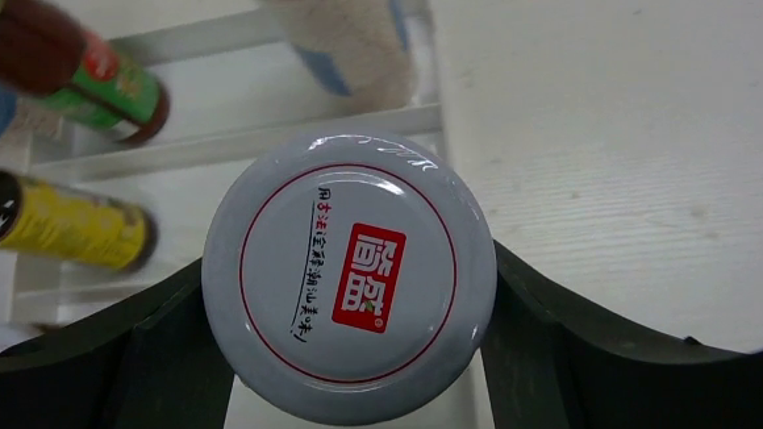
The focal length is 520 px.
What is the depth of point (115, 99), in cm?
30.3
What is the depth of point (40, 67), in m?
0.26
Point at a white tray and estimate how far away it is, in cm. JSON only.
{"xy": [245, 94], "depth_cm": 34.4}
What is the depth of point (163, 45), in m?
0.35
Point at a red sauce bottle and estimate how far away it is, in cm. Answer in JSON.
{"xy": [13, 34], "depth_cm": 24.0}
